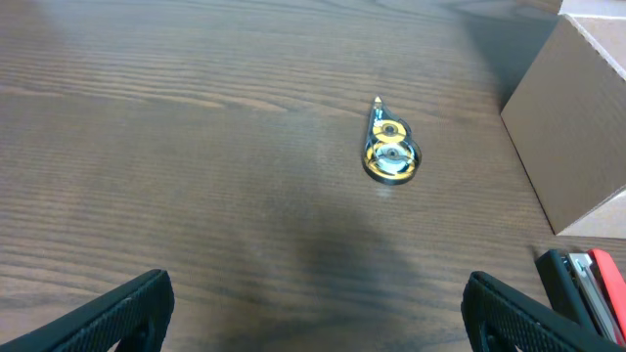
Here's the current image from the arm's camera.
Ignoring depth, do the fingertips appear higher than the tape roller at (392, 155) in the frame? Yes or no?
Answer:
no
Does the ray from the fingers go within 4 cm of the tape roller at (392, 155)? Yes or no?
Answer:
no
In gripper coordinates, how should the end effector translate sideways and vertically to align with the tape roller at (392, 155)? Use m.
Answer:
right: 0.063 m; down: 0.026 m
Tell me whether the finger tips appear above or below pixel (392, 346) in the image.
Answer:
above
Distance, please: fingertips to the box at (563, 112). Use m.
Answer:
0.235 m
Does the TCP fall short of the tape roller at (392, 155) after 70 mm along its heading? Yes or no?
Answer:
yes
